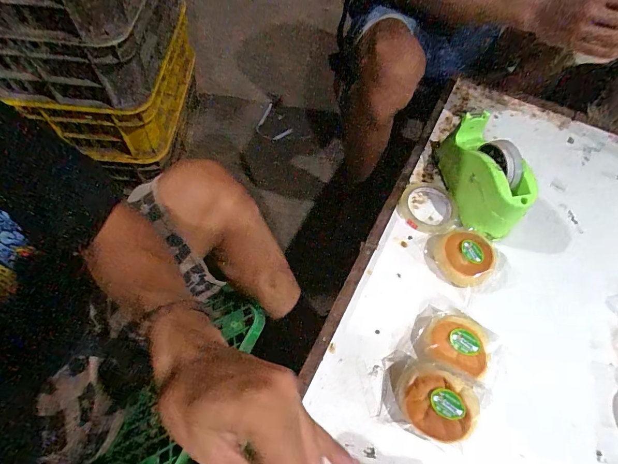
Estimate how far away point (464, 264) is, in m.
0.513
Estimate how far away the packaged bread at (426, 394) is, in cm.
42.9
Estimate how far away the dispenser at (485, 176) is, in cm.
57.0
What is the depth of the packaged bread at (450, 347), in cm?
47.2
